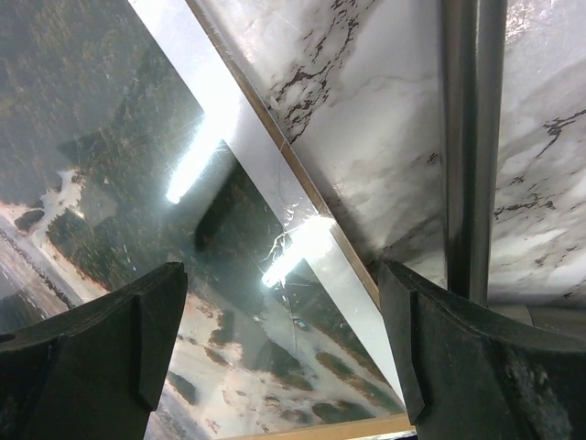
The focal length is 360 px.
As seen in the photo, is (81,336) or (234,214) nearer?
(81,336)

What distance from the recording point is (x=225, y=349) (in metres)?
0.195

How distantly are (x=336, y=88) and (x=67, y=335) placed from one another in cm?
9.8

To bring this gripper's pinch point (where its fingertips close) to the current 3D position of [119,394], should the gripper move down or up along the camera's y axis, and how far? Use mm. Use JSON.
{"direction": "down", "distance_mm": 25}

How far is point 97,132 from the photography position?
14.1 centimetres

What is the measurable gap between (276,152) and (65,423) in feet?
0.317

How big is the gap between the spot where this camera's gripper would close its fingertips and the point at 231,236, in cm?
2.7

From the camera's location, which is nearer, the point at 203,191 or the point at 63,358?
the point at 63,358

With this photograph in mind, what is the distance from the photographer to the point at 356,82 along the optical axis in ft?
0.365

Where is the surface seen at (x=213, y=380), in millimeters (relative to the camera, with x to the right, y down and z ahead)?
(-49, 95, 213)

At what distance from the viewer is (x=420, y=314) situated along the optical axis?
10.1 cm

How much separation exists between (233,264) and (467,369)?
4.41 inches

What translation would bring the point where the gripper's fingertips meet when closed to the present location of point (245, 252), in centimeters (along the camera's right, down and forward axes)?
(-1.6, -0.6, 1.1)

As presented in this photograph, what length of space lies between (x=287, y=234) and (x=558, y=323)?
10.9 cm

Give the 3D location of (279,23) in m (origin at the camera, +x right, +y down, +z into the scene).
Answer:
(-0.005, -0.059, 0.106)

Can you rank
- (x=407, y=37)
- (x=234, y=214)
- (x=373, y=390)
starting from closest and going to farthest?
1. (x=407, y=37)
2. (x=234, y=214)
3. (x=373, y=390)

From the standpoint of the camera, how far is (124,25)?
115 mm

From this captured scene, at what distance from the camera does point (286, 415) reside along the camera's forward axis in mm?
216

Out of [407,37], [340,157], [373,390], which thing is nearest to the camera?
[407,37]

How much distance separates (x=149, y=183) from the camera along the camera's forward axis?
0.151 meters

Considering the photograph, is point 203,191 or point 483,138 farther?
point 203,191

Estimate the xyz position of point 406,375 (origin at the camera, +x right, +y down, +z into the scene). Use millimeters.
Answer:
(36, 49, 114)

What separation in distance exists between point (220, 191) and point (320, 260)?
51 mm

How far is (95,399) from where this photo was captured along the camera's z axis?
0.082 meters

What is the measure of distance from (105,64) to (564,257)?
178 millimetres

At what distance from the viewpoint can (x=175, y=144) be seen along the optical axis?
13.7 centimetres

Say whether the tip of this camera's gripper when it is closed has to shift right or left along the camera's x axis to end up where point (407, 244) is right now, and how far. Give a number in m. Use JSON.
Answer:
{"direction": "right", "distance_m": 0.051}
